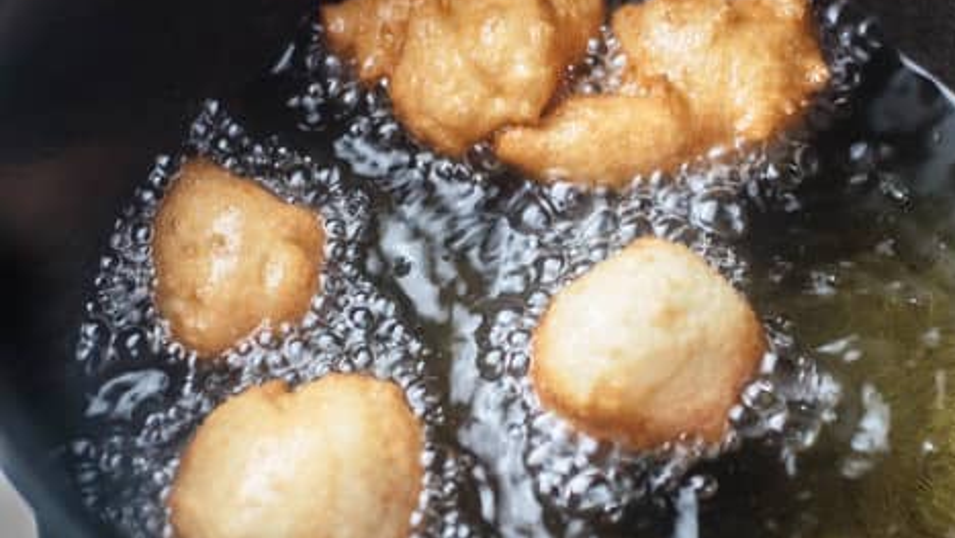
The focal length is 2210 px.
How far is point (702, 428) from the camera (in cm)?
43.4
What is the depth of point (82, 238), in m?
0.462
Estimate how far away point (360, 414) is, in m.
0.419
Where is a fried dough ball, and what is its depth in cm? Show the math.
Location: (684, 88)
Opposite edges: (516, 166), (810, 27)
Apparent span = sqrt((810 - 516)**2 + (166 - 27)**2) = 325 px
Physical span ~ 7.0 cm
Depth = focal length * physical span / apparent span = 2210 * 7.0 / 325 = 47.6 cm
